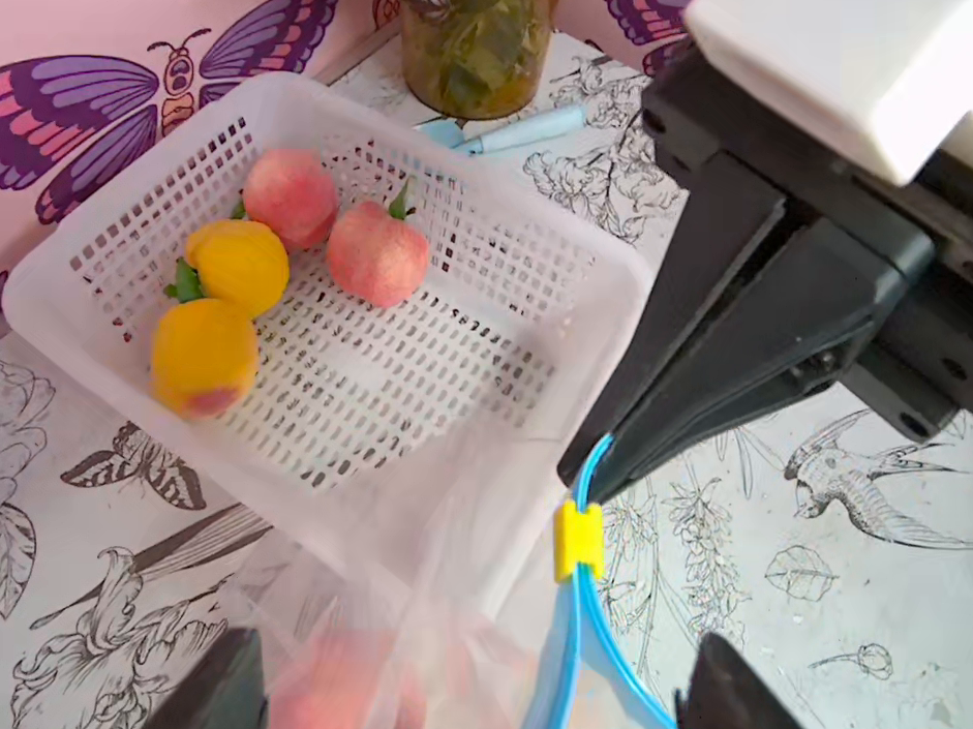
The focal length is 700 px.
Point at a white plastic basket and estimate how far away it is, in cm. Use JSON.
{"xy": [500, 347], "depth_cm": 54.1}
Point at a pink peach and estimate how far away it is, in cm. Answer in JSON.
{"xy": [376, 256], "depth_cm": 49.9}
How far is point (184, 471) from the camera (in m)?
0.47
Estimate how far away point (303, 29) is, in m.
0.69
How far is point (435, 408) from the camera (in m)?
0.51
